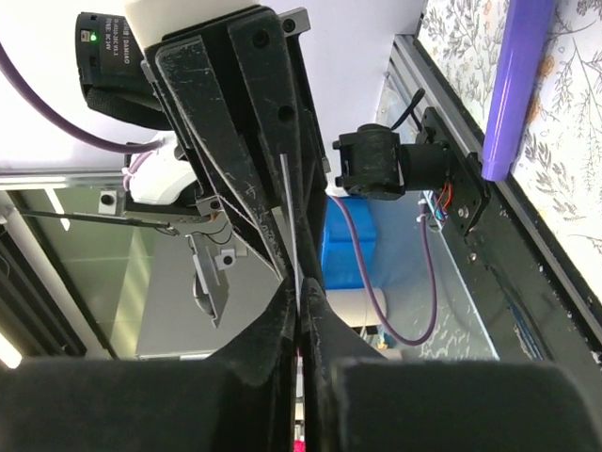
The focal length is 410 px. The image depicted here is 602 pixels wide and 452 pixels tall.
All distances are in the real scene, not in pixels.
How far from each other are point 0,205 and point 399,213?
319.4 centimetres

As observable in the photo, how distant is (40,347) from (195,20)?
3888mm

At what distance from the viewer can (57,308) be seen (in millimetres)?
3576

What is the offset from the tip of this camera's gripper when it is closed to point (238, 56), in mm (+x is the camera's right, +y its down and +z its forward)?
(-26, -91, 22)

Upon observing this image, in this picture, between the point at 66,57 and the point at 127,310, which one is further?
the point at 127,310

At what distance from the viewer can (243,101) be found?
17.9 centimetres

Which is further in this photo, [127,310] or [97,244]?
[127,310]

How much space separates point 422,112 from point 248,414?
63.1 cm

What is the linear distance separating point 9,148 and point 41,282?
3.083m

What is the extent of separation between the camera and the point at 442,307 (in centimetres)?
57.7

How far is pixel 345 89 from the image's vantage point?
0.787 meters

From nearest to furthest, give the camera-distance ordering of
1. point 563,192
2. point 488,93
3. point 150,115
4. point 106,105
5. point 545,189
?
point 106,105 → point 150,115 → point 563,192 → point 545,189 → point 488,93

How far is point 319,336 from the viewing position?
0.088 metres

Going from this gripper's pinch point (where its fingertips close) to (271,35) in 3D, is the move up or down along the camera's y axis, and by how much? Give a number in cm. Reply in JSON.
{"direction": "up", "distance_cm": 10.0}

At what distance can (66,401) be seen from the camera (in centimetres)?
3.2

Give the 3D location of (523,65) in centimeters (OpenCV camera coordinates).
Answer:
(20.0, -14.4, 36.4)

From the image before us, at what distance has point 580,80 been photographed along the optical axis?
32.8 cm

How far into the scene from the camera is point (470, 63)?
1.598 ft

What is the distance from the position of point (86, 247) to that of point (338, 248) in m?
3.394

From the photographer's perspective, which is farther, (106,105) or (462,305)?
(462,305)

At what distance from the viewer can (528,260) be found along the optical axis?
1.304 feet

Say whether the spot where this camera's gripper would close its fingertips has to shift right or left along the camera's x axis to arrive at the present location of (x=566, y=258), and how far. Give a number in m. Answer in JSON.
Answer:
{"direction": "right", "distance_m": 0.230}

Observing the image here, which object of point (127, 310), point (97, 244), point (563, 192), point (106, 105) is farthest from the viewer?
point (127, 310)

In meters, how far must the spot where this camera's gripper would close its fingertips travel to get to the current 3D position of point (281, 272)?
0.027

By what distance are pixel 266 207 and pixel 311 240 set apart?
0.024m

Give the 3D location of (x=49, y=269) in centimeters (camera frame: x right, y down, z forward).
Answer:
(-211.0, 36.7, 339.4)

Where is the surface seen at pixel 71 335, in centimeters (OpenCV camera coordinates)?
(-213.1, 102.0, 375.7)
